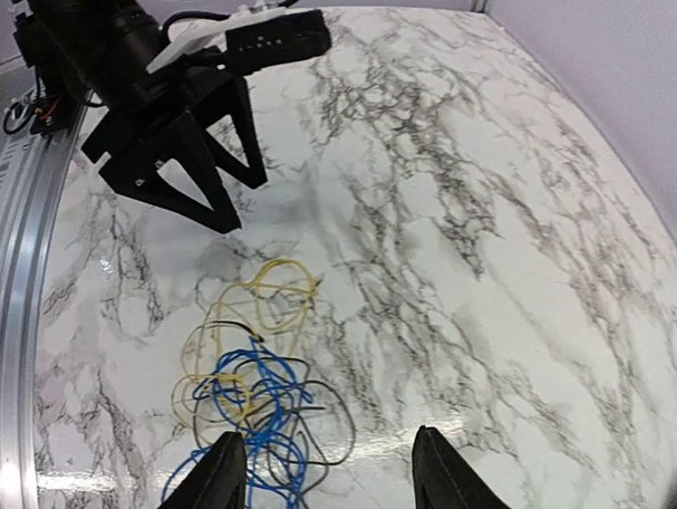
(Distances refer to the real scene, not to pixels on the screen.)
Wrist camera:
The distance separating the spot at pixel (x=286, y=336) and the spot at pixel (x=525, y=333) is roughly 7.7 in.
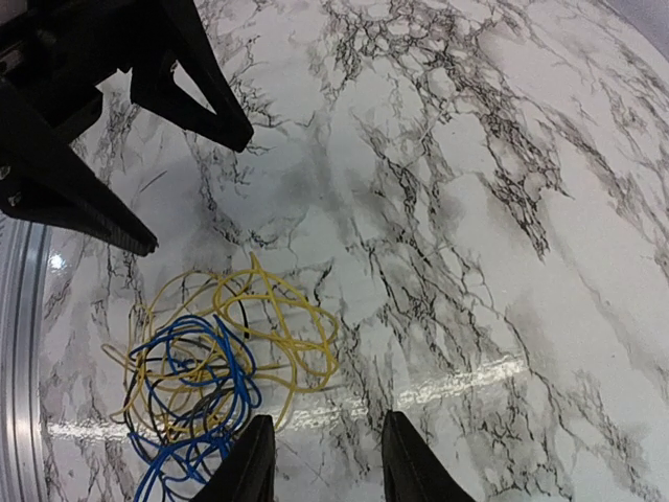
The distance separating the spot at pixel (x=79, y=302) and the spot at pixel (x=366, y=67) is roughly 12.1 in.
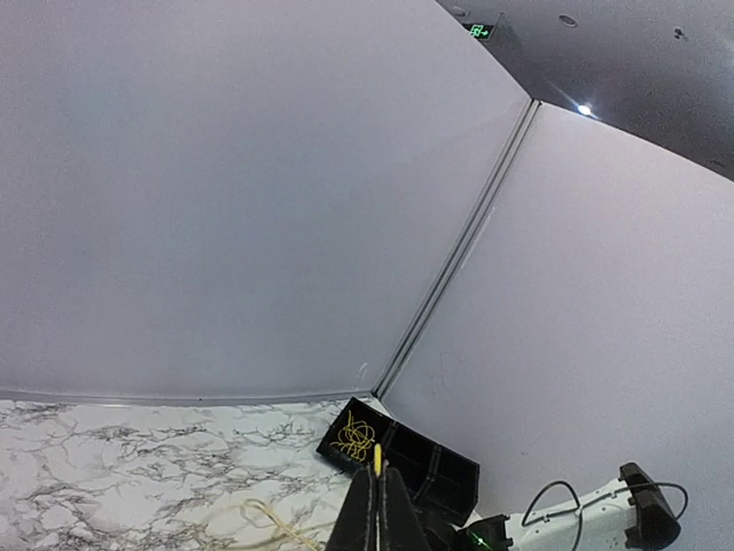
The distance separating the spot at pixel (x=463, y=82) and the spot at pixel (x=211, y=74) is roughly 20.6 in.
